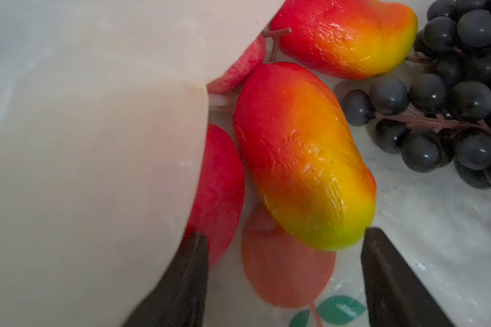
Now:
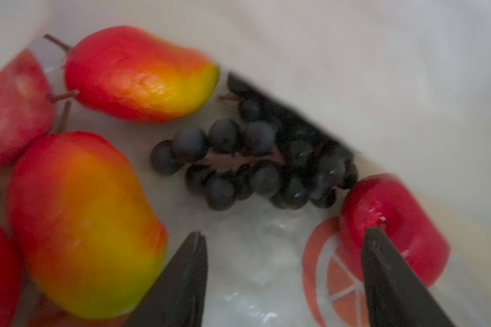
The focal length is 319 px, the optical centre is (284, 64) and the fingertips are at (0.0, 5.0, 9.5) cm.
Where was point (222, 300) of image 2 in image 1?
[416, 267]
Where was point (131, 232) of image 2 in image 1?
[353, 171]
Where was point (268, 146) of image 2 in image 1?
[486, 110]
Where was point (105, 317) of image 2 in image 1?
[328, 250]
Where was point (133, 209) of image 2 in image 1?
[349, 148]
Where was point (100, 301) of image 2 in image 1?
[327, 232]
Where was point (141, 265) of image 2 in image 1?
[362, 207]
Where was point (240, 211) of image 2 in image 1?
[429, 181]
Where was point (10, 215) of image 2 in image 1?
[238, 128]
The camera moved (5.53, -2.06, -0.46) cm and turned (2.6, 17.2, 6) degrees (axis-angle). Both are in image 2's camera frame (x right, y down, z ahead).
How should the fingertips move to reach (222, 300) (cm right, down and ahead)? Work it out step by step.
Same point in image 1: (416, 267)
Lens distortion: small
Without the rotation = (416, 267) rotated by (-2.6, -17.2, -6) degrees = (335, 261)
Shift in x = 335 - 222 = 113 px
Pixels from centre = 335 - 284 = 51 px
Depth = (focal length · move right - pixels from centre · move ahead) / shift = (319 · 5.53 - 51 · (-0.46)) / 113 = (1764.07 - (-23.46)) / 113 = 1787.53 / 113 = 15.8 cm
Right of the camera ≈ -3.1 cm
Down from the camera ≈ 10.9 cm
From the fingertips = (right, down, depth) - fingertips = (-3.1, 10.9, 15.8) - (0.0, 5.0, 9.5) = (-3.1, 5.9, 6.3) cm
Would the fingertips close on that exact spot? no
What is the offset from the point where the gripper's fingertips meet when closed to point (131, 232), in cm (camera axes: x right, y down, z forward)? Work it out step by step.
Same point in image 1: (353, 171)
Lens distortion: small
Without the rotation = (353, 171) rotated by (-2.6, -17.2, -6) degrees = (268, 182)
Shift in x = 268 - 131 = 137 px
Pixels from centre = 268 - 284 = -16 px
Depth = (focal length · move right - pixels from centre · move ahead) / shift = (319 · 5.53 - (-16) · (-0.46)) / 137 = (1764.07 - 7.36) / 137 = 1756.71 / 137 = 12.8 cm
Right of the camera ≈ -6.1 cm
Down from the camera ≈ 6.3 cm
From the fingertips = (right, down, depth) - fingertips = (-6.1, 6.3, 12.8) - (0.0, 5.0, 9.5) = (-6.1, 1.3, 3.3) cm
Would the fingertips close on that exact spot? no
